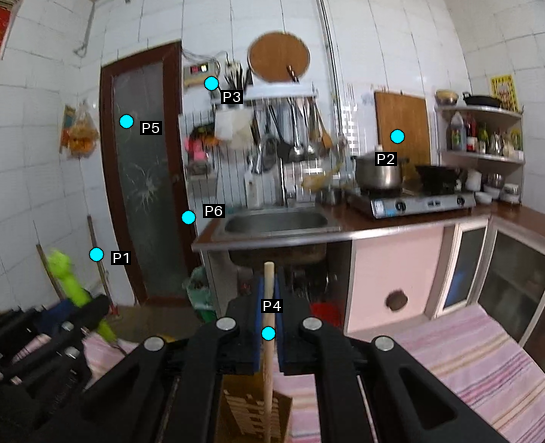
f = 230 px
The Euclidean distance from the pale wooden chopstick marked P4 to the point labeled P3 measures 1.40 meters.
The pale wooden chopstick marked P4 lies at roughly 0.11 meters from the camera.
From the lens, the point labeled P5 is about 1.22 meters away.
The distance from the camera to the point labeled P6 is 1.42 meters.
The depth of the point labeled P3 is 1.15 meters.
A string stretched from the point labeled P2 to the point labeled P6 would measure 1.44 meters.
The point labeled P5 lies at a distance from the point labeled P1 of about 1.00 meters.
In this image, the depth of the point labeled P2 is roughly 1.28 meters.
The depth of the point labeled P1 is 1.40 meters.
